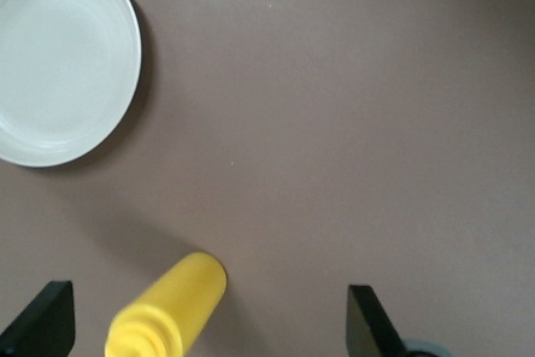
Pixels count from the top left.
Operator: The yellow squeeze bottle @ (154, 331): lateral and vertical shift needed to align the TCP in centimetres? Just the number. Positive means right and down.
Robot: [-4.1, 7.2]
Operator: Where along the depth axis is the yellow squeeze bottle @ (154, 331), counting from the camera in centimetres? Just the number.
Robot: 27.0
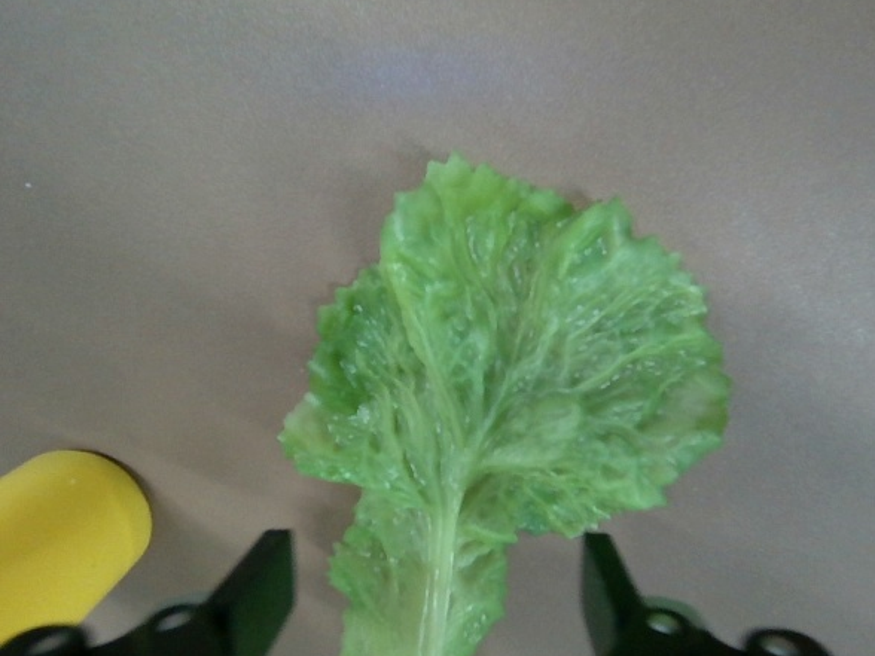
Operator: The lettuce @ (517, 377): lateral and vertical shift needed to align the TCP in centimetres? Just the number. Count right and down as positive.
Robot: [2.1, -5.1]
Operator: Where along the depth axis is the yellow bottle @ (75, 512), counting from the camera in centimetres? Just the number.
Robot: 16.6
